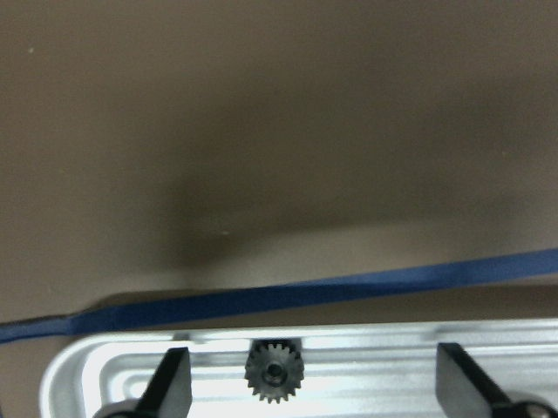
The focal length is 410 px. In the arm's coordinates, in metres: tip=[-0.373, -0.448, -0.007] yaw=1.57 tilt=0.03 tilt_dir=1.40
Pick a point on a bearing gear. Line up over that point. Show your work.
Bearing gear: at (274, 365)
Going straight down, the gripper lands at: (310, 354)
Offset right in the picture ≈ -0.015 m
Offset up in the picture ≈ 0.002 m
Picture right, in the arm's axes = (cos(yaw), sin(yaw)) = (cos(1.57), sin(1.57)) = (0.001, 1.000)
Picture up, in the arm's axes = (-sin(yaw), cos(yaw)) = (-1.000, 0.001)
Move = offset right · picture right + offset up · picture up = -0.015 · (0.001, 1.000) + 0.002 · (-1.000, 0.001) = (-0.002, -0.015) m
New position = tip + move = (-0.373, -0.448) + (-0.002, -0.015) = (-0.375, -0.463) m
Length of the move = √((-0.002)² + (-0.015)²) = 0.015 m
Already lined up (within 0.02 m)? 0.015 < 0.02, so yes
